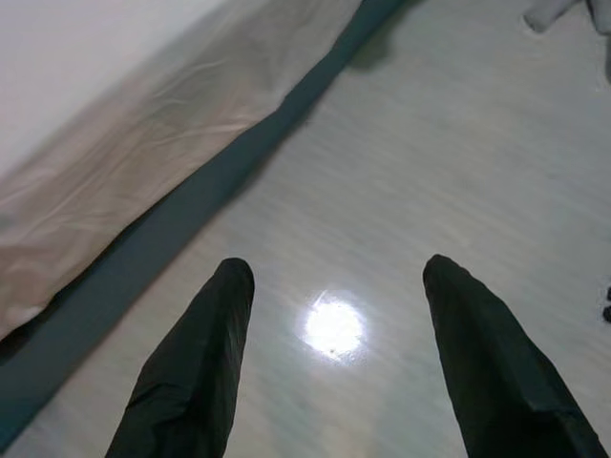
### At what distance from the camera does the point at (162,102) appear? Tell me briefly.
Around 51.0 centimeters.

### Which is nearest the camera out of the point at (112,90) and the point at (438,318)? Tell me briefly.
The point at (438,318) is closest.

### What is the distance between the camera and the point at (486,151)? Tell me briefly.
I'd estimate 87.5 centimeters.

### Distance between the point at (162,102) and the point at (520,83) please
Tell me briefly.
That's roughly 85.4 centimeters.

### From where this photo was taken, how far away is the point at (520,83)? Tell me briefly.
The point at (520,83) sits about 94.5 centimeters away.

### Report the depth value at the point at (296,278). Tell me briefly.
Around 76.2 centimeters.

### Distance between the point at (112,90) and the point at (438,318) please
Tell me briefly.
approx 48.1 centimeters

